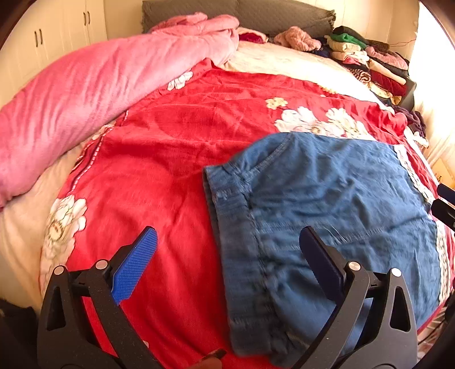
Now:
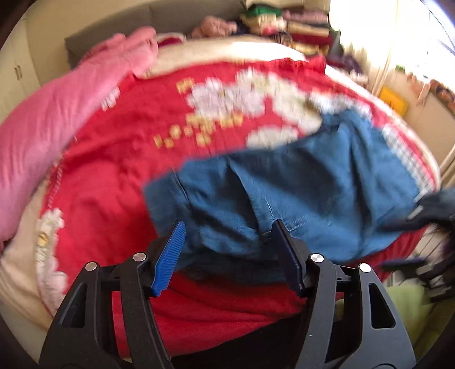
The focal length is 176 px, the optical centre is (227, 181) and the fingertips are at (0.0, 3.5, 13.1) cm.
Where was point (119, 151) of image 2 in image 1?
[180, 160]
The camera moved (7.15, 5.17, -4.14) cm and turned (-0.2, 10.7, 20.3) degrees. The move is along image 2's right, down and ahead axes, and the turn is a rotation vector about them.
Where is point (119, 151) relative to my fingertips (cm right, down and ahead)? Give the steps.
Match in image 1: (180, 160)
Lens distortion: too large to triangulate
Estimated depth ≈ 25.6 cm
Right of the camera ≈ -18.3 cm
Down from the camera ≈ -5.1 cm
From the fingertips = (right, down, depth) - fingertips = (-18.3, -5.1, 25.6) - (0.0, 3.5, 13.1) = (-18.3, -8.6, 12.5) cm
Between the fingers? no
